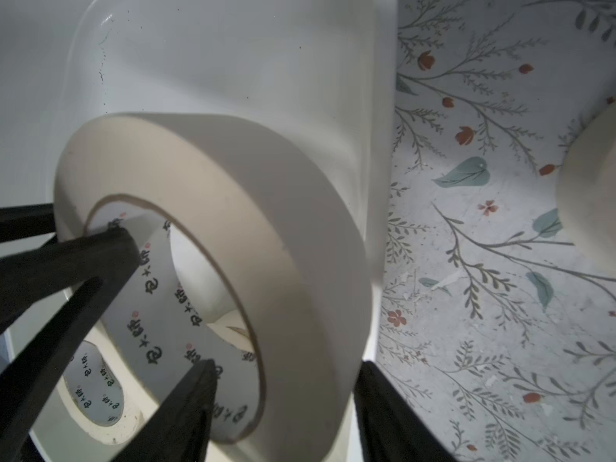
**Check which of point (419,265) and point (207,370) is farther from the camera.**
point (419,265)

**Does the camera see point (515,76) from a shorter distance than point (126,185)?**
nope

**How far from point (580,95) is point (515,76) in centimetres? Digits only.**
3.6

**How much distance separates the camera from point (467,20) in centimetres? Digits only.**
17.4

**What's the depth to point (580,95) in centimetres? Digits only.**
16.7

**What's the camera depth reading for point (397,103) in centimetres? Digits only.**
19.1

